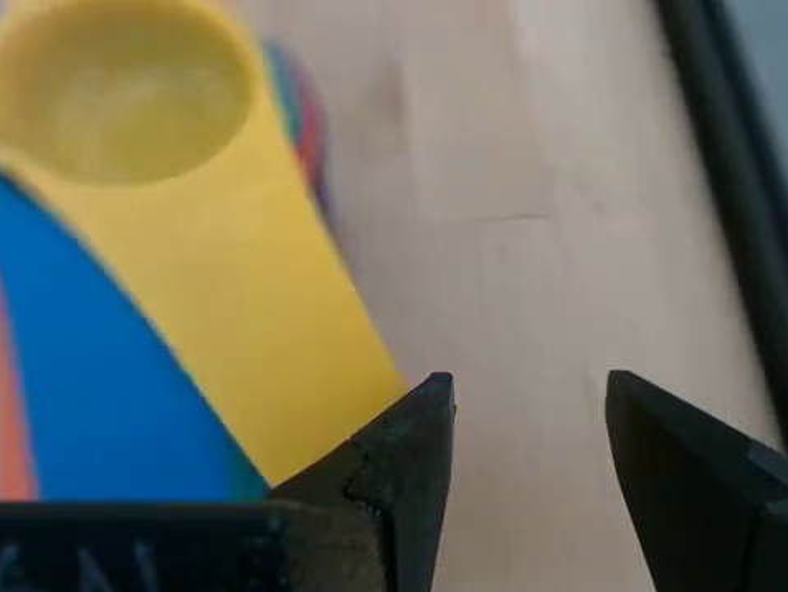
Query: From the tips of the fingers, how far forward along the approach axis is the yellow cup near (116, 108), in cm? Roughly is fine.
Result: Roughly 3 cm ahead of the tips.
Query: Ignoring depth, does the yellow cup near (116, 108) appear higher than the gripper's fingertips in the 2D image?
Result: Yes.
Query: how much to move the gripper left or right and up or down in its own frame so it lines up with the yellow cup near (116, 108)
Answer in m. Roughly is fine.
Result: Move 0.09 m to the left and 0.05 m up.
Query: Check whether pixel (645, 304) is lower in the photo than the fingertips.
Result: No.
